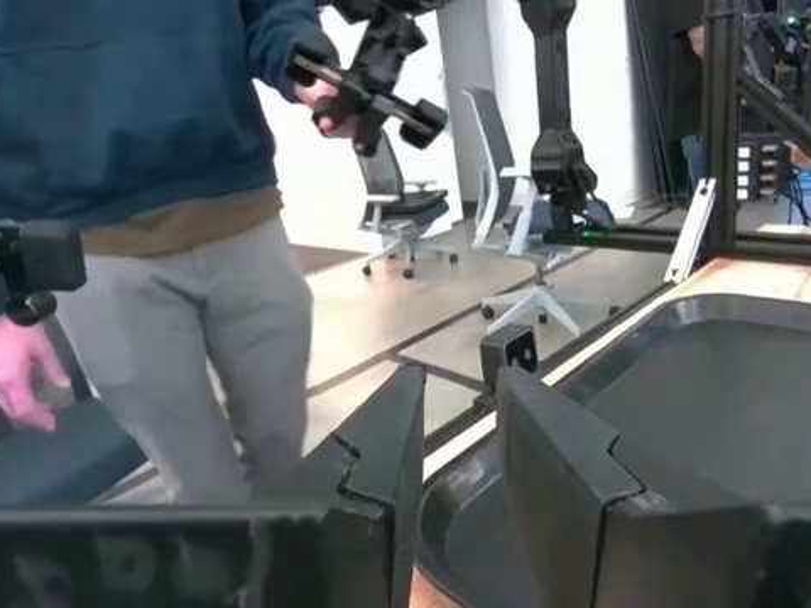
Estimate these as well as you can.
> The gripper must shift which way to line up with the tray located at column 791, row 396, left or right? Tell me briefly.
Right.
> What's the approach distance from the fingertips to the tray located at column 791, row 396? Tell me briefly.
26.4 cm more.
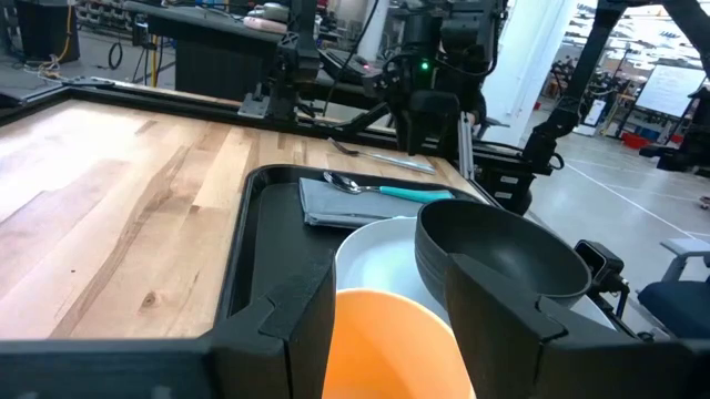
> The gripper must shift which way to line up with the spoon located at column 344, row 183, left or right? Tell me briefly.
Left.
> What's the approach distance from the fingertips to the tray located at column 280, row 245? Tell me briefly.
25.5 cm more.
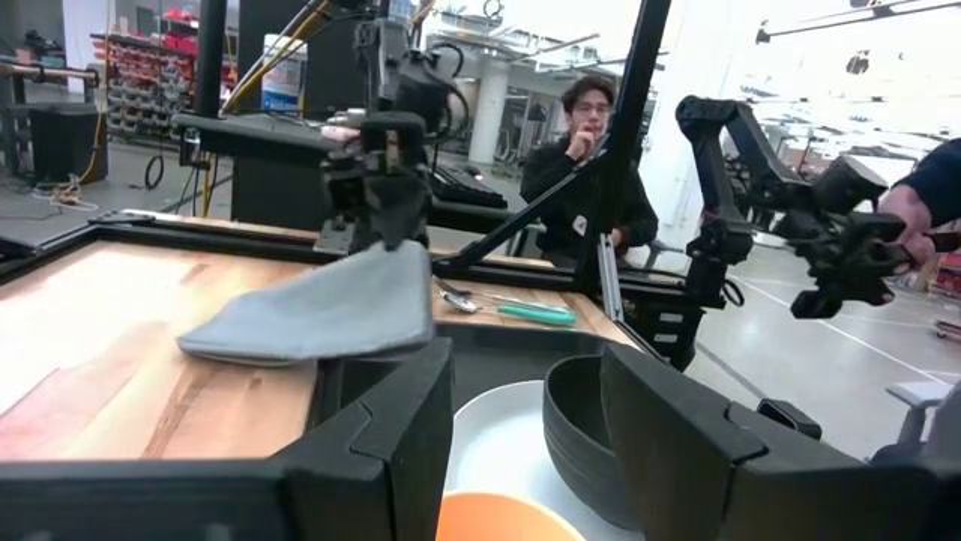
> The gripper must shift which way to line up with the orange cup located at column 482, row 517, left or right? Tell me briefly.
Left.
> What's the approach distance from the fingertips to the black bowl located at column 595, row 460? Tell me briefly.
13.1 cm more.
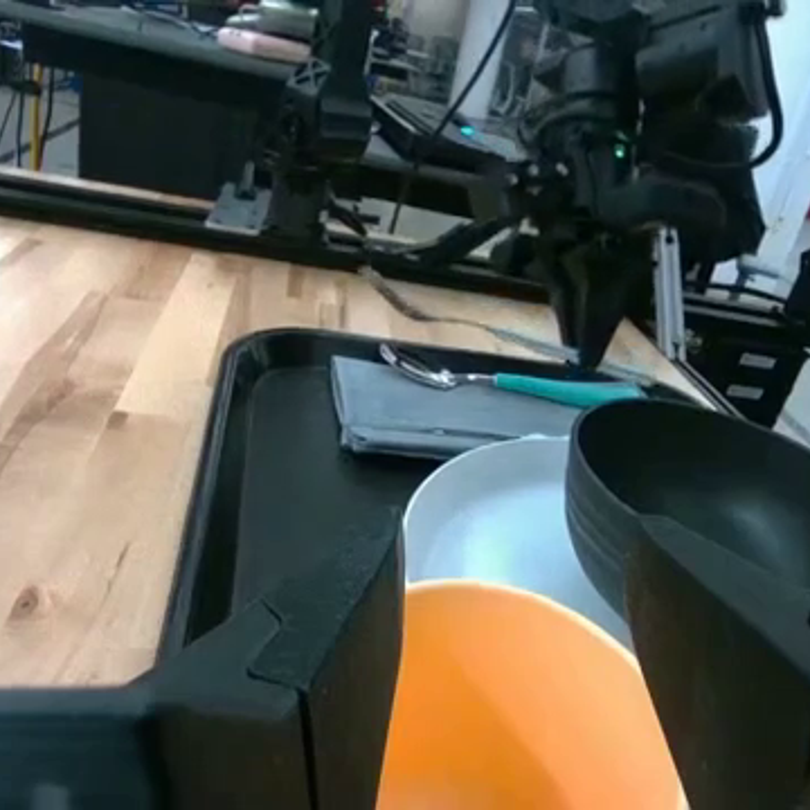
> The gripper must shift which way to line up with the orange cup located at column 525, row 730, left or right? Tell me briefly.
Right.
> What's the approach distance from the fingertips to the white plate located at column 484, row 527? Tell me briefly.
23.6 cm more.
